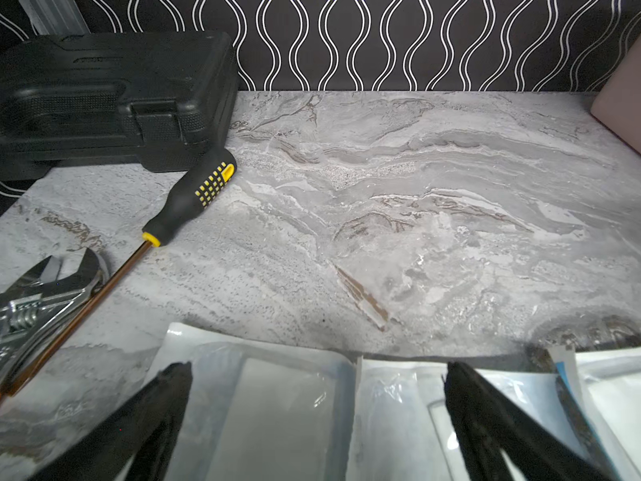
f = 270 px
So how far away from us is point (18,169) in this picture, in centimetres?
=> 23.3cm
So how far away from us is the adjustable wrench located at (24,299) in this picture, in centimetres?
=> 16.0cm
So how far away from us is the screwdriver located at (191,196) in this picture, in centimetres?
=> 20.5cm
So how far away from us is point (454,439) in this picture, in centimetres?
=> 13.0cm
